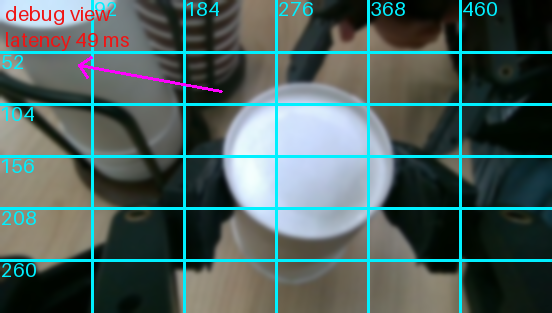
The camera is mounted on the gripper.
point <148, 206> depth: 70 mm.
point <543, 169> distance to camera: 279 mm.
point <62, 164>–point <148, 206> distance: 214 mm.
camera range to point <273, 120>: 94 mm.
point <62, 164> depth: 229 mm.
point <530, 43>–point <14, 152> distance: 350 mm.
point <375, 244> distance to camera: 239 mm.
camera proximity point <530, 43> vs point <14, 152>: Point <530, 43>.
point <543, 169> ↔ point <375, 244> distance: 195 mm.
